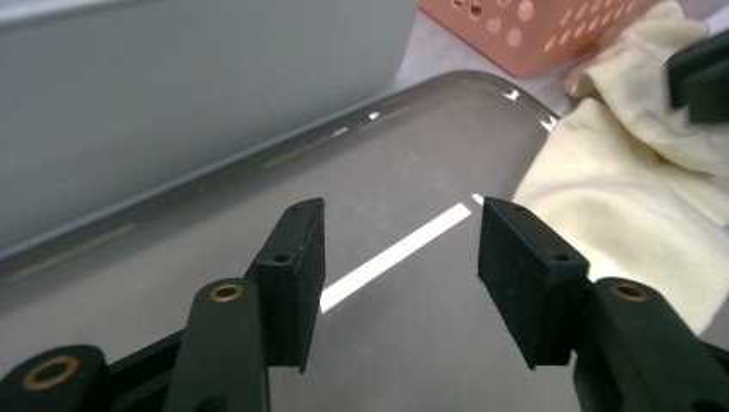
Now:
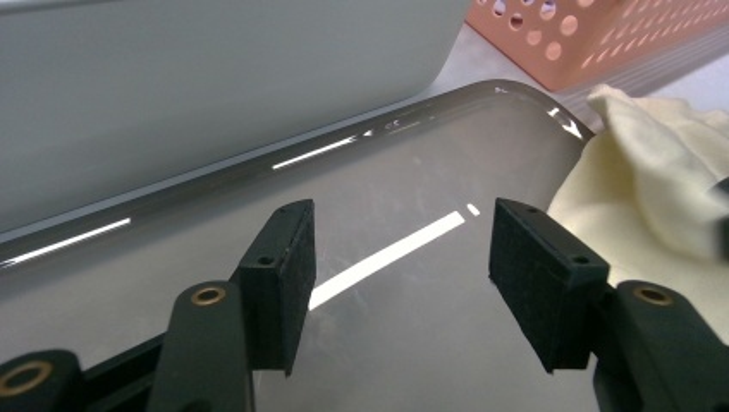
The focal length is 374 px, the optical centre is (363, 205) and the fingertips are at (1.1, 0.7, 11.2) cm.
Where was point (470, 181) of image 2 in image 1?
[445, 174]
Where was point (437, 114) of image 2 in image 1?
[407, 107]
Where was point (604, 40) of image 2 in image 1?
[563, 21]
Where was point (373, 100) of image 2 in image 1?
[348, 96]
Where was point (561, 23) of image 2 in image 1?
[518, 9]
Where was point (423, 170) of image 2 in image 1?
[399, 165]
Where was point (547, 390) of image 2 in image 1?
[532, 387]
